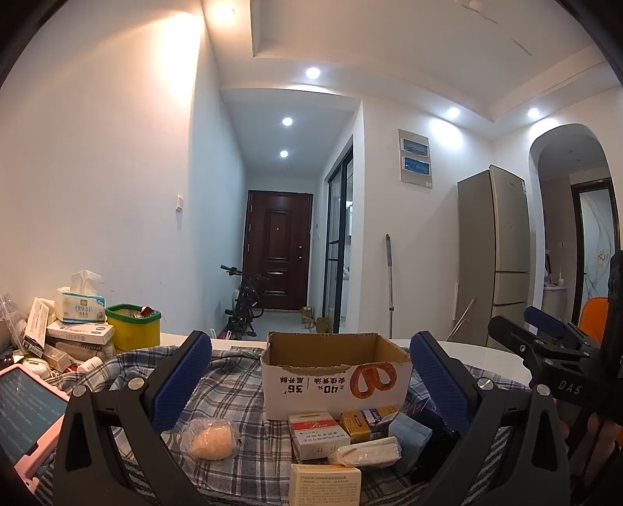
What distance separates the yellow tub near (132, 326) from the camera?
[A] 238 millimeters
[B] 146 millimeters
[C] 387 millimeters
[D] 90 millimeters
C
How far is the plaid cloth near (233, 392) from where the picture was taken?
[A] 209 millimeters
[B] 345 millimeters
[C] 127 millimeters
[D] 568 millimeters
B
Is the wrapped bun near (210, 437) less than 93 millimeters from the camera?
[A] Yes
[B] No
B
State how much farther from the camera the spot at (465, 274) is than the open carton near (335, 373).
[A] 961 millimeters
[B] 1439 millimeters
B
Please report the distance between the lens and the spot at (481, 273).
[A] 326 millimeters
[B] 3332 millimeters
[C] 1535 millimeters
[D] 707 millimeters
C
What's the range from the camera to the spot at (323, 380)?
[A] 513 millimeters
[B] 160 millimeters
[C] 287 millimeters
C
